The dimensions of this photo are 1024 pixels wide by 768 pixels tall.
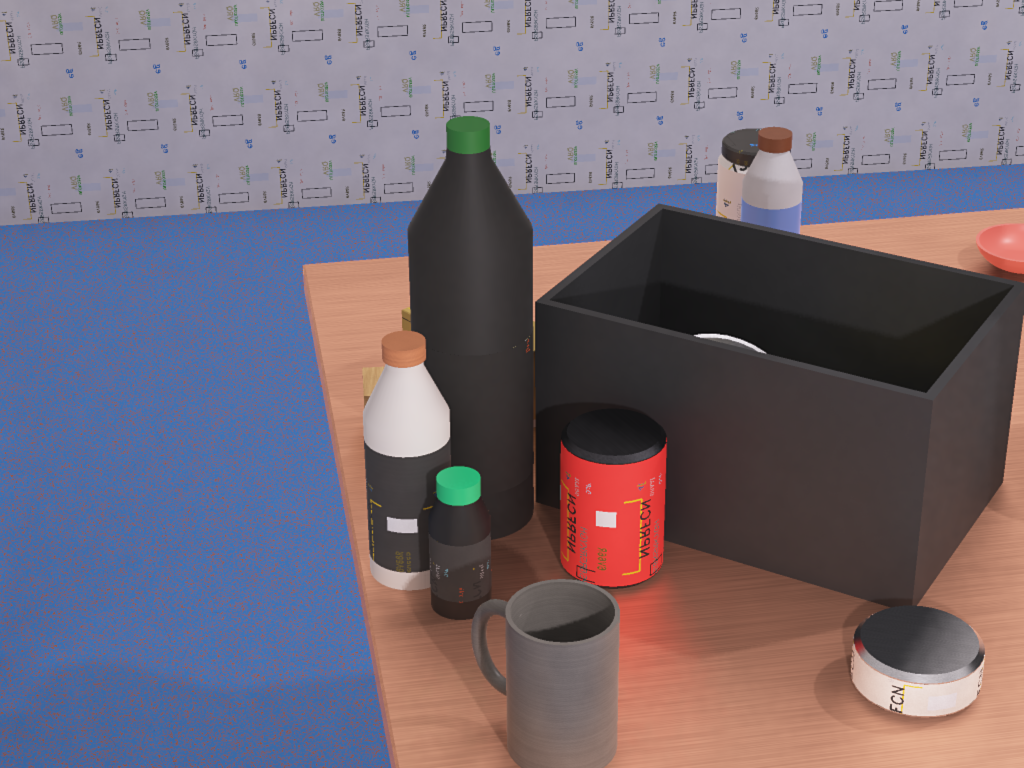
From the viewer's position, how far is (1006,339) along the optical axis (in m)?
1.497

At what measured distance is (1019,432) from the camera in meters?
1.662

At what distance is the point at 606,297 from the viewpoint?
1.583m

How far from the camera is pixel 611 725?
129.2cm

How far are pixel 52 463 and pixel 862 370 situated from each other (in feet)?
5.962

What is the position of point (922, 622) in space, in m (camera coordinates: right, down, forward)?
(0.272, 0.158, 1.374)

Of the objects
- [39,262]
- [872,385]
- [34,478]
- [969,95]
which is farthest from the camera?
[969,95]

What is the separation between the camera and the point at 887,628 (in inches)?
53.87

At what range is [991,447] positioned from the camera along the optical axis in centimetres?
153.5

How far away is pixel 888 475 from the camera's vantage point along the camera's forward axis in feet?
4.607

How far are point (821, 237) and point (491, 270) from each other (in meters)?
0.649

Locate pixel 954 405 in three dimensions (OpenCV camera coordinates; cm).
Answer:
(30.1, 1.5, 141.3)

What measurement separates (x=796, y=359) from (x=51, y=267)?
93.24 inches

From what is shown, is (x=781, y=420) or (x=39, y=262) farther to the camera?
(x=39, y=262)

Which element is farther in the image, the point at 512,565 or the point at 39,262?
the point at 39,262

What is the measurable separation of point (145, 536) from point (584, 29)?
1.430m

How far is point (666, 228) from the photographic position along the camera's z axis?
1643mm
